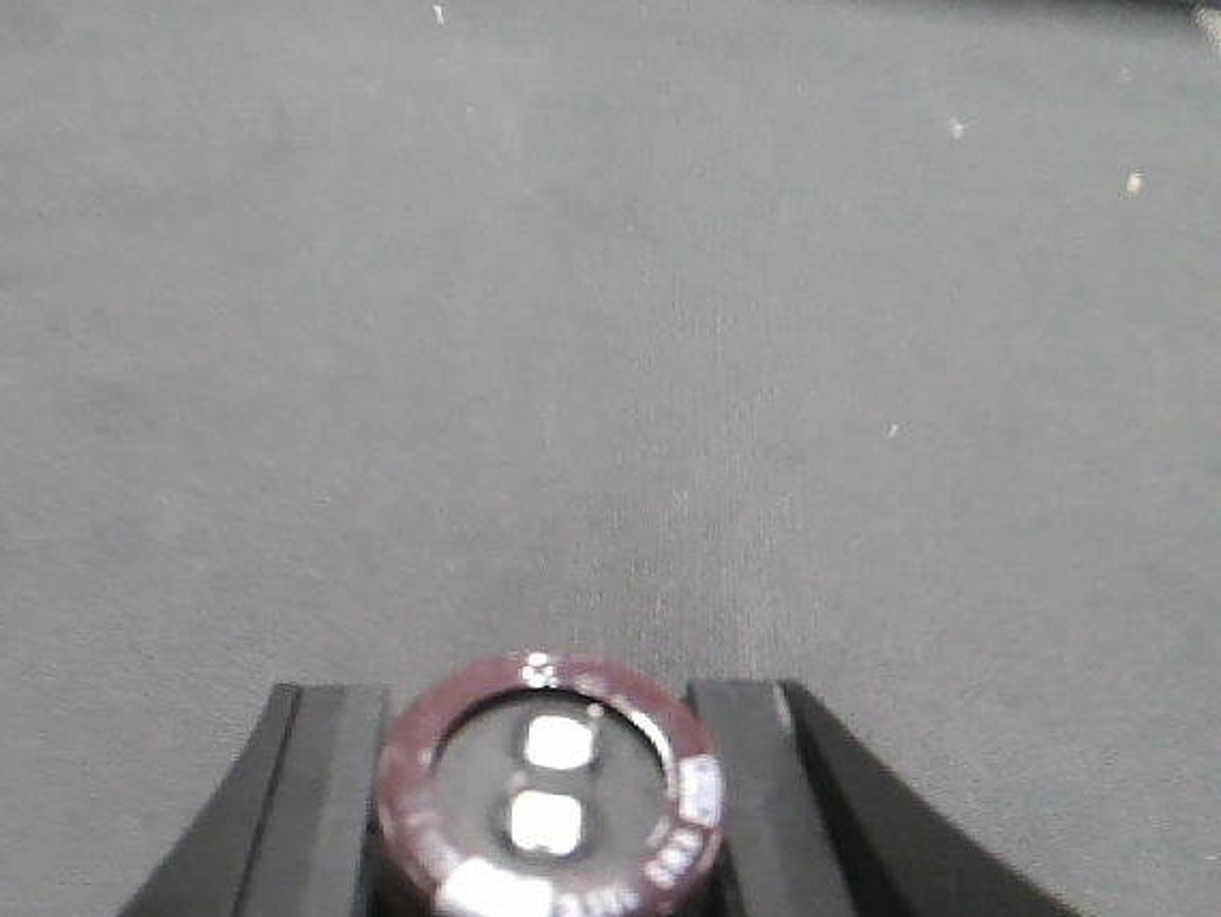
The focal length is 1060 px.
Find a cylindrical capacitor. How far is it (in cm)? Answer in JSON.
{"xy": [547, 798], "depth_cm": 9.0}
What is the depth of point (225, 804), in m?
0.095
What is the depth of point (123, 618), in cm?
37.6
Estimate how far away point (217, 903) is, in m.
0.082
